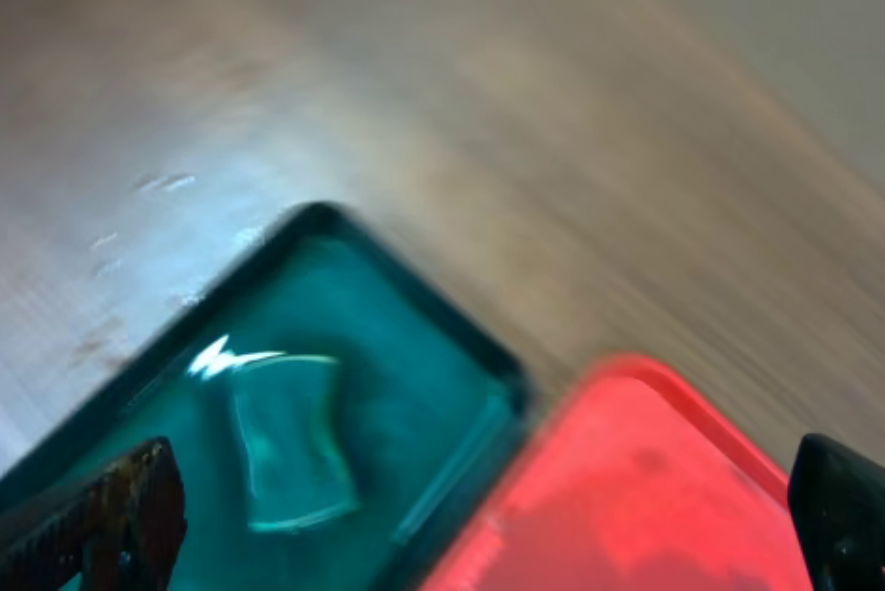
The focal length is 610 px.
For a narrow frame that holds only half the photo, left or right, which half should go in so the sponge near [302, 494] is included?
left
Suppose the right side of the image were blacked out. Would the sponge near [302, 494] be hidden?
no
